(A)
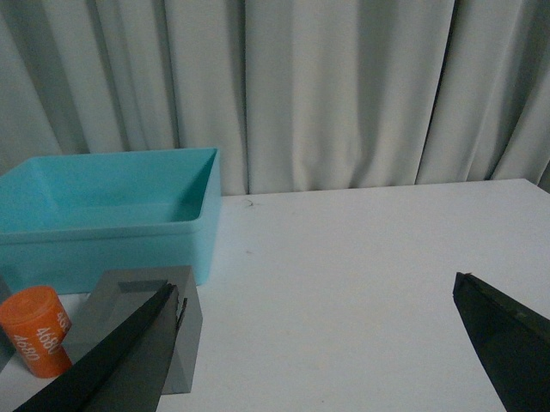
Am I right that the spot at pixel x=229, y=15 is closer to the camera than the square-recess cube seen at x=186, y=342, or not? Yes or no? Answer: no
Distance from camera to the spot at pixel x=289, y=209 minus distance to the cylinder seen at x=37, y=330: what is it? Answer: about 0.294 m
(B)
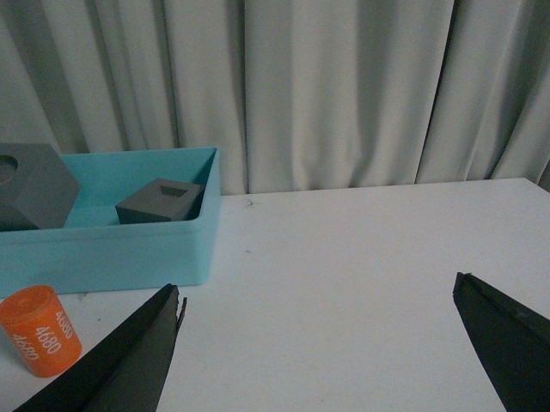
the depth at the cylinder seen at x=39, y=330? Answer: about 0.308 m
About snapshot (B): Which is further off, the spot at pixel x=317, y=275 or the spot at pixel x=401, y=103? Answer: the spot at pixel x=401, y=103
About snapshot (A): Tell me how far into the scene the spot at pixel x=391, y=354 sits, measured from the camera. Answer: about 0.348 m
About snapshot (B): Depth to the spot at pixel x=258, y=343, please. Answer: about 0.364 m
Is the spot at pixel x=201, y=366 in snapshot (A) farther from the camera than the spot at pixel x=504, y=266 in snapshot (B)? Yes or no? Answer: no
